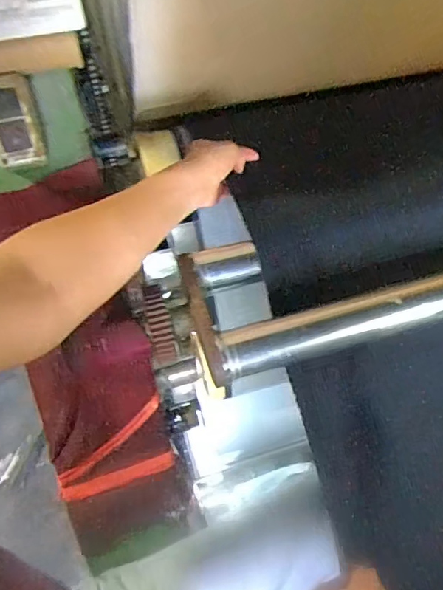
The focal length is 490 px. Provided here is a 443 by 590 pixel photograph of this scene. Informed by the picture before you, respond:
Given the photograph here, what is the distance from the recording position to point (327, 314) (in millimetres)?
494

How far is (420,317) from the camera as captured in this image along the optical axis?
50.4 centimetres

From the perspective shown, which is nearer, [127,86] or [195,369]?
[127,86]

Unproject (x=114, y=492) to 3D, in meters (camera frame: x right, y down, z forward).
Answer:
(-0.124, 0.227, 0.570)

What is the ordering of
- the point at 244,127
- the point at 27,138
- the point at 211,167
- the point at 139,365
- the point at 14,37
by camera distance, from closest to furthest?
the point at 14,37 < the point at 27,138 < the point at 139,365 < the point at 211,167 < the point at 244,127

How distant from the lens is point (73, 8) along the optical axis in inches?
16.04

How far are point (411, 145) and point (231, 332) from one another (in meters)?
0.451

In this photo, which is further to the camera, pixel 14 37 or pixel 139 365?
pixel 139 365

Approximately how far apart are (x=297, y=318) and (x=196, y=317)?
0.101m

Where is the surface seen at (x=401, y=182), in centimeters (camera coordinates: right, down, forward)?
(26.9, -16.7, 72.8)

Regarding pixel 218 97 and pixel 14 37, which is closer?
pixel 14 37

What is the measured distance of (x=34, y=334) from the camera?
386 millimetres

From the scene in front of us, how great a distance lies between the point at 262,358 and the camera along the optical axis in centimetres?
47.4

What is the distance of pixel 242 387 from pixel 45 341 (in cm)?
60.1

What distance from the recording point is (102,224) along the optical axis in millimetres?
452

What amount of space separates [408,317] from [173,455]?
30.7 cm

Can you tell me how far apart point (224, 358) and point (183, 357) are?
0.472 meters

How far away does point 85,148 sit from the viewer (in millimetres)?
502

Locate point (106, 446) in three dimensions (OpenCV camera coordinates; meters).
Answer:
(-0.124, 0.164, 0.535)

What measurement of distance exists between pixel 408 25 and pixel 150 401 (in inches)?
26.28

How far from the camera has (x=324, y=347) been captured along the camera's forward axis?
19.24 inches

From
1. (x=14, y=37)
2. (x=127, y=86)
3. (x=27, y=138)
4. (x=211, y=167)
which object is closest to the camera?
(x=14, y=37)

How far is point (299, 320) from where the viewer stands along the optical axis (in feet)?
1.600
